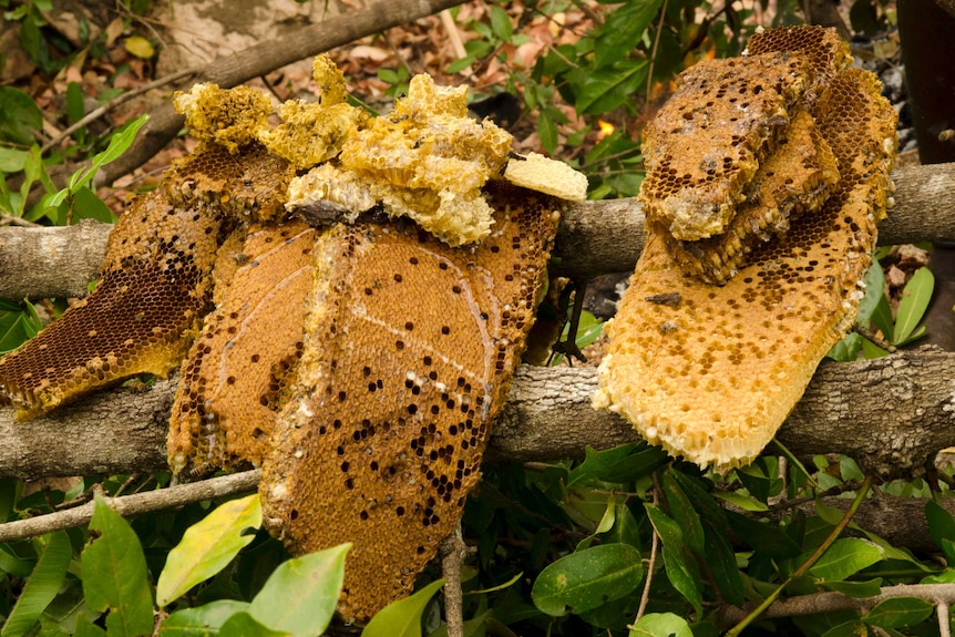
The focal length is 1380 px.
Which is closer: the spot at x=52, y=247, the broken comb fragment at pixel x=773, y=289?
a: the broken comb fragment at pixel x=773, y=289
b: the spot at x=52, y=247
a: the broken comb fragment at pixel x=773, y=289

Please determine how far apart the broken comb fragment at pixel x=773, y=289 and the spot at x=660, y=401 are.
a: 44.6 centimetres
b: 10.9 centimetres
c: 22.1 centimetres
b: 10.9 centimetres

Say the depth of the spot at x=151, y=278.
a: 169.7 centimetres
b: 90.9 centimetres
b: 90.9 centimetres

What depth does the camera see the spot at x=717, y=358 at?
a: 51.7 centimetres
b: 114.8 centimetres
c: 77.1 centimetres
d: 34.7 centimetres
c: 77.1 centimetres

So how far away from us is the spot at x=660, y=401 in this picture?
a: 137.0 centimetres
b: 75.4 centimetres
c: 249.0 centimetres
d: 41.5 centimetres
b: 75.4 centimetres

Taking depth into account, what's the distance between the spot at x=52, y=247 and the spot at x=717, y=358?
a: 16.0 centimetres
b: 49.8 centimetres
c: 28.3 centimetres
b: 49.8 centimetres

